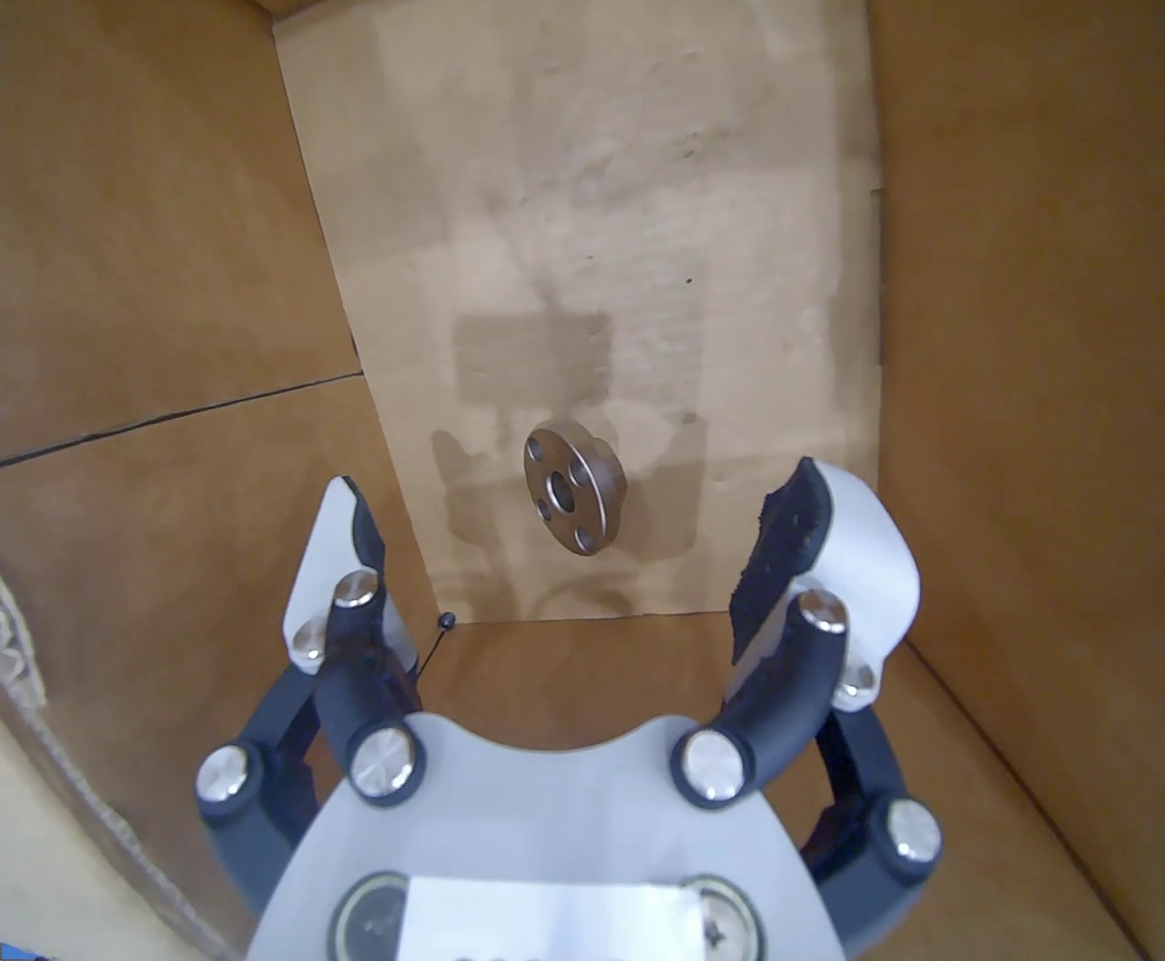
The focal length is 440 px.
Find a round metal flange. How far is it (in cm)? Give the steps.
Pixel: (576, 479)
Opposite edges: (553, 420), (601, 549)
Span in the image = √((601 - 553)² + (549 - 420)²) = 138 px
Actual span ≈ 5.4 cm
Depth = focal length · actual span / span in the image = 440 · 5.4 / 138 = 17.2 cm
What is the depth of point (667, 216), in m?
0.16
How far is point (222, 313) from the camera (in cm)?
12.9
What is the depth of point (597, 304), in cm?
17.4
